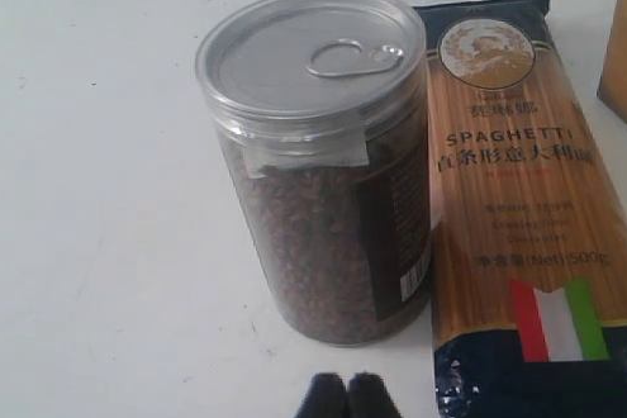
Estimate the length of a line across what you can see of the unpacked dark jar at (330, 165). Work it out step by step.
Actual size ≈ 6.8 cm
Opposite edges: (229, 169), (428, 163)
Apparent size = √((428 − 229)² + (169 − 163)²) = 199 px
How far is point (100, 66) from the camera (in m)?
0.448
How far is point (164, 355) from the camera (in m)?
0.272
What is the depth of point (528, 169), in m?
0.282
